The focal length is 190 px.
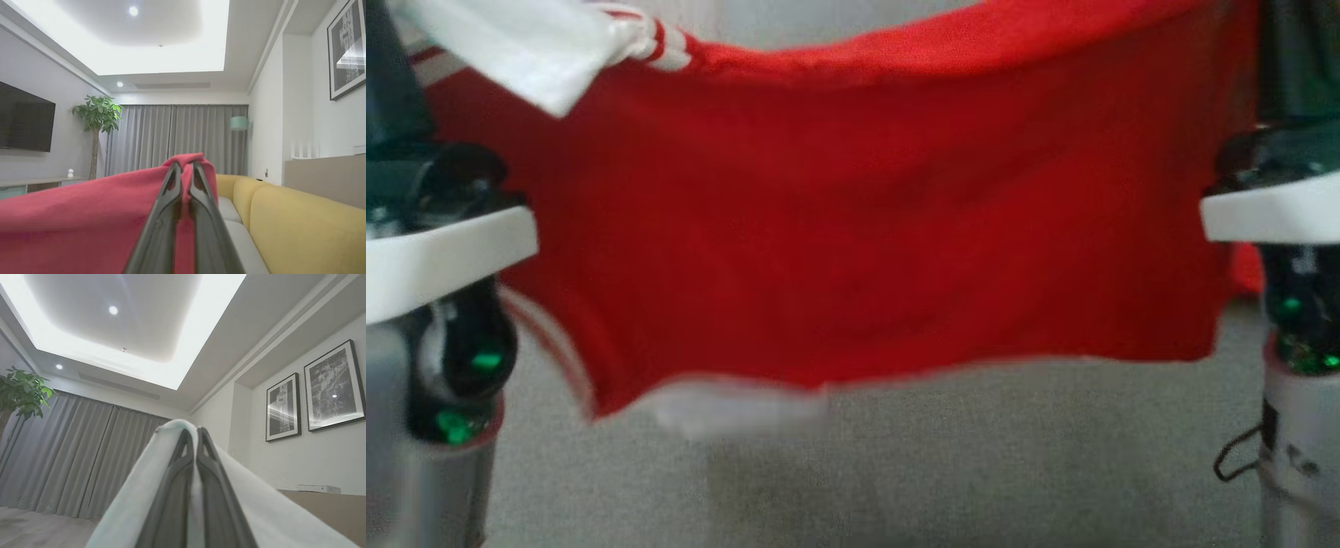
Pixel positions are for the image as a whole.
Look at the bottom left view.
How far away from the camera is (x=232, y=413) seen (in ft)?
7.178

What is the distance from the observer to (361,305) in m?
1.212

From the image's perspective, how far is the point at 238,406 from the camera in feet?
7.363

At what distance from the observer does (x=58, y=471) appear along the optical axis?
3082mm

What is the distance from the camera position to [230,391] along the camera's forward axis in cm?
238.3

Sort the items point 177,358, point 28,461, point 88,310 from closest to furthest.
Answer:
point 88,310 < point 177,358 < point 28,461

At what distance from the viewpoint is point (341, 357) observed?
128.7 centimetres

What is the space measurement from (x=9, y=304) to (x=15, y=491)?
2.592 metres

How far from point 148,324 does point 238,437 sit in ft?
5.441

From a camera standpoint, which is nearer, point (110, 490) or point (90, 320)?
point (90, 320)

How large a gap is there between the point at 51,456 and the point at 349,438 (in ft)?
12.634

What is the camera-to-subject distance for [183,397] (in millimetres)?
3477

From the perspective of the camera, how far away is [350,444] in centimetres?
107.1

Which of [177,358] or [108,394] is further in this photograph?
[108,394]

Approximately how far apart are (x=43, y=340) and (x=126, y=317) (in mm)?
1497

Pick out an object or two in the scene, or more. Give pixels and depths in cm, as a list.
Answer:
- potted plant (16,392): 247.4 cm

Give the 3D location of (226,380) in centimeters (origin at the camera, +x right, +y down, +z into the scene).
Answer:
(60.2, -41.1, 255.6)

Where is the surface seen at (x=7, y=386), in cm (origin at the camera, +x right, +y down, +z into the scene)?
(-222.7, -30.8, 241.9)
